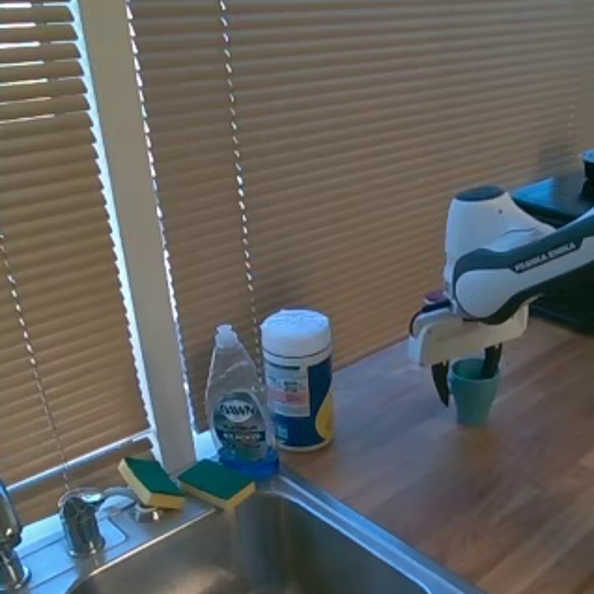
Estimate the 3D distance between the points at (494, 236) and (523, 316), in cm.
19.0
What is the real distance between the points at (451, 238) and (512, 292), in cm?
16.6
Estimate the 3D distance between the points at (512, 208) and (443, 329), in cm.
20.2
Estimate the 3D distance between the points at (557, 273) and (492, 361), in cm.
34.3
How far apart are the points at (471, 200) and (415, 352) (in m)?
0.236
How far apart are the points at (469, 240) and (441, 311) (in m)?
0.124
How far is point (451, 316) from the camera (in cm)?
110.3
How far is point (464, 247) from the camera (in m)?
1.030
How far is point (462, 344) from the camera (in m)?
1.141
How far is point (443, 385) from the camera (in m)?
1.183
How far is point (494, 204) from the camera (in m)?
0.994
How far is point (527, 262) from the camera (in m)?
0.884
